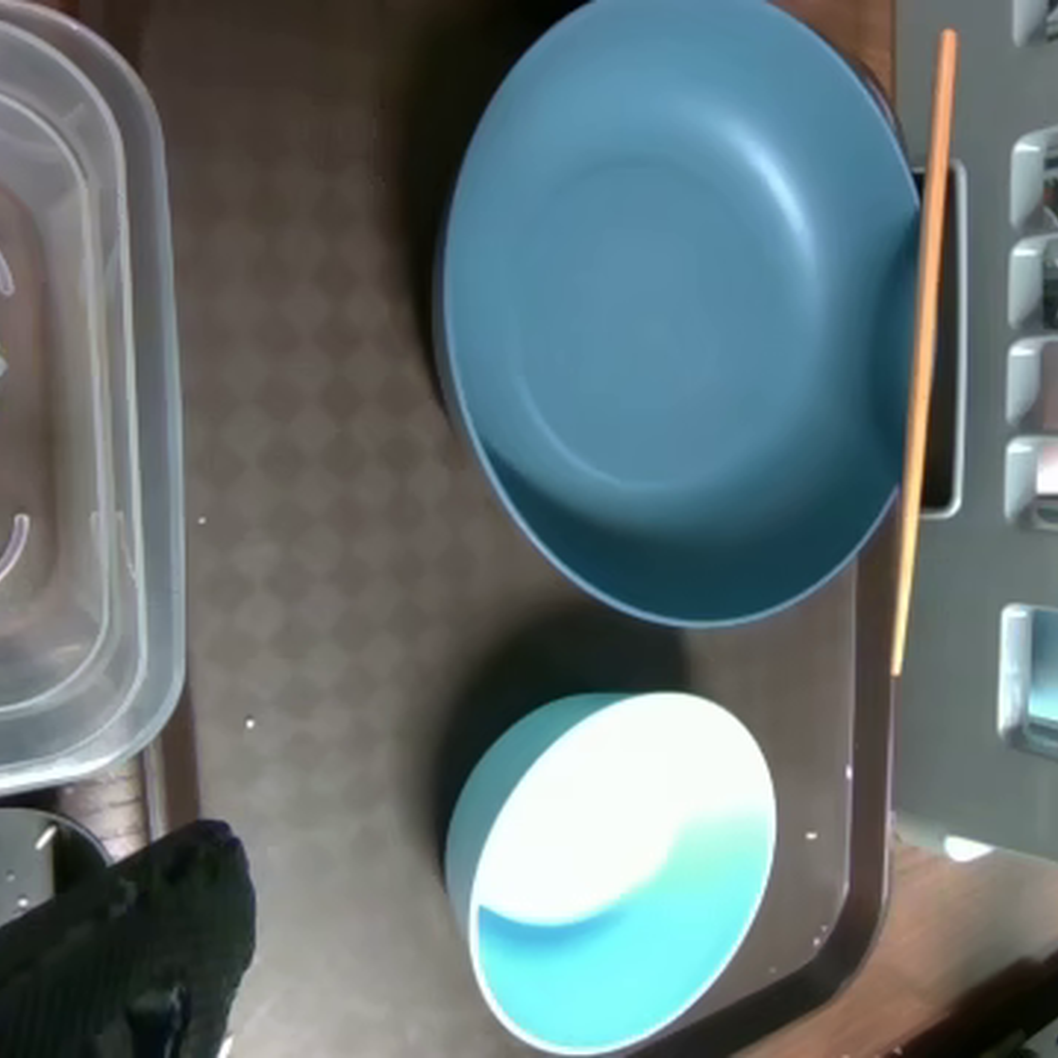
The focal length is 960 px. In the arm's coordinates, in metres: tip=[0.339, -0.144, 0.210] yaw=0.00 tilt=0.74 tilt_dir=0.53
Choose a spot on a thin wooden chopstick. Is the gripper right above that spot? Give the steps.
Thin wooden chopstick: at (950, 42)
Where the gripper would land: (192, 584)
Gap right in the picture ~ 0.245 m
Gap up in the picture ~ 0.184 m
Picture right, in the arm's axes = (cos(yaw), sin(yaw)) = (cos(0.00), sin(0.00)) = (1.000, 0.000)
Picture up, in the arm's axes = (-sin(yaw), cos(yaw)) = (0.000, 1.000)
Move = gap right * picture right + gap up * picture up = 0.245 * (1.000, 0.000) + 0.184 * (0.000, 1.000) = (0.245, 0.184) m
Target = tip + move = (0.339, -0.144) + (0.245, 0.184) = (0.584, 0.040) m
Distance to move = sqrt(0.245**2 + 0.184**2) = 0.306 m
Lined up (within 0.02 m)? 0.306 >= 0.02, so no
